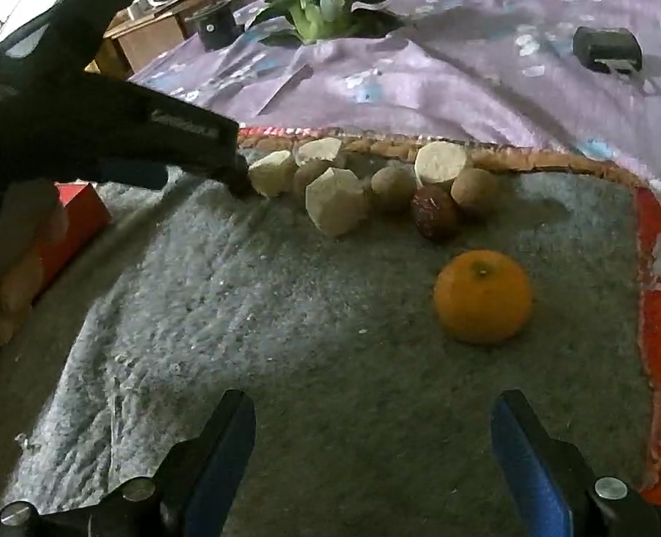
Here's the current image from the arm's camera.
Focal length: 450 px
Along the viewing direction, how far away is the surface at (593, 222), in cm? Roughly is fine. About 17 centimeters from the camera.
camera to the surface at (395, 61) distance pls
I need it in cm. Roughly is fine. Looks like 35 centimeters.
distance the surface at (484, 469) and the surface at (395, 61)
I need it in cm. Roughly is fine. Close to 33 centimeters.
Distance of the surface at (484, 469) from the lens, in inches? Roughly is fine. Roughly 5 inches from the viewpoint.
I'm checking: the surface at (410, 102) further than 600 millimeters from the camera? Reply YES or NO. NO
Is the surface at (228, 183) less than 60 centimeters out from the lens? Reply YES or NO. YES
